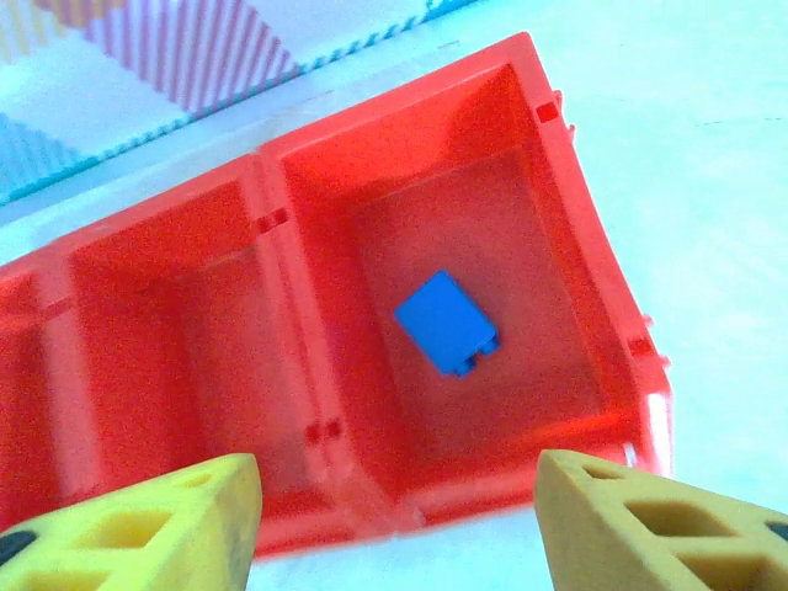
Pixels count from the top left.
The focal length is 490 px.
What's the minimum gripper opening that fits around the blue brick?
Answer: 0.041 metres.
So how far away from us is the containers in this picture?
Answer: 0.193 metres.
